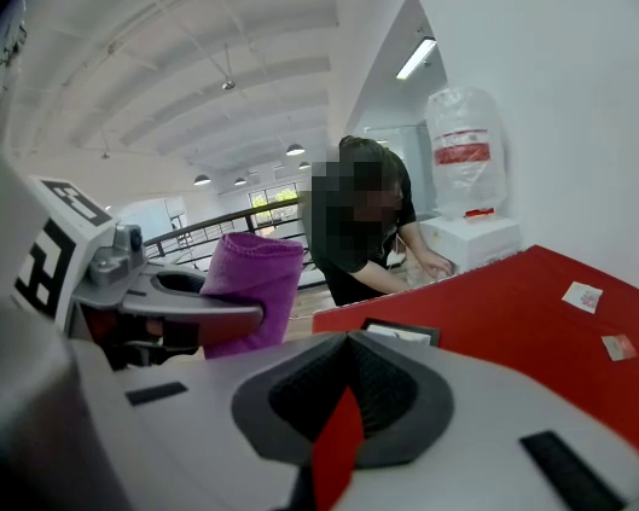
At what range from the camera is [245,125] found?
391.5 centimetres

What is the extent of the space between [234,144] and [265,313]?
5883mm

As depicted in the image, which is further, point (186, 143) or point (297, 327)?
point (186, 143)

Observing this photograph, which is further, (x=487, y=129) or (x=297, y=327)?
(x=297, y=327)

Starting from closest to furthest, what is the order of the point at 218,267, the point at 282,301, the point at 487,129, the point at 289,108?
the point at 218,267, the point at 282,301, the point at 487,129, the point at 289,108

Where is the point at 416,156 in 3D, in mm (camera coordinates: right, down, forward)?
(2303, -2406, 3658)

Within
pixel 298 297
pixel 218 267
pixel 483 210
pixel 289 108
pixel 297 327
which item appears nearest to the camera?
pixel 218 267

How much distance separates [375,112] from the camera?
10.613 feet

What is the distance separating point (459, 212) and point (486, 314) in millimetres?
380

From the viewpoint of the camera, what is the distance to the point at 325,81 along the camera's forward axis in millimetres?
2916

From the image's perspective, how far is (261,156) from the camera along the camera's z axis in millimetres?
4937

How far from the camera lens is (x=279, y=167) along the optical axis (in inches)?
198.63

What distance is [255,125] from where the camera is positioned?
13.083 ft

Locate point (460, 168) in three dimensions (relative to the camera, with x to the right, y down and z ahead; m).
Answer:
(0.432, -0.267, 0.425)

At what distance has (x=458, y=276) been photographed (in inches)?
16.59

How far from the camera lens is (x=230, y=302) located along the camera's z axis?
0.130m

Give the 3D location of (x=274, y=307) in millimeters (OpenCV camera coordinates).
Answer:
(-39, 44, 154)

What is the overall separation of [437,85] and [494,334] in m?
4.146

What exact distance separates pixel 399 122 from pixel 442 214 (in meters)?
4.297

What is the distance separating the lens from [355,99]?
6.133ft

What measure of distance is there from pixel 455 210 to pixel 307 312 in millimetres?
1523

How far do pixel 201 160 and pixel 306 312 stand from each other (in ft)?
18.898

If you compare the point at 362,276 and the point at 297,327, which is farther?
the point at 297,327
